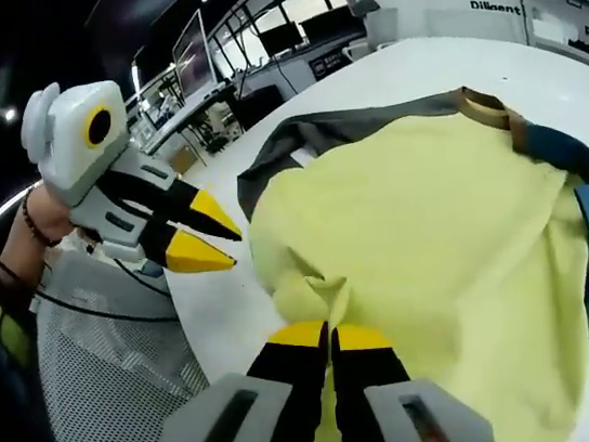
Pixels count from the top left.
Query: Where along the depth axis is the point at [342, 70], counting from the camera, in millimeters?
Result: 568 mm
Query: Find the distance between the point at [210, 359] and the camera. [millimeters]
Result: 164 mm
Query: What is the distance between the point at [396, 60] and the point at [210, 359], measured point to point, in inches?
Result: 28.9 in
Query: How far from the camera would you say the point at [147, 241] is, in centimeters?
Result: 13.0 cm
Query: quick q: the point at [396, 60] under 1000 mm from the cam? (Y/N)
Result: Y
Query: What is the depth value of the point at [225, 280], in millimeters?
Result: 217 mm
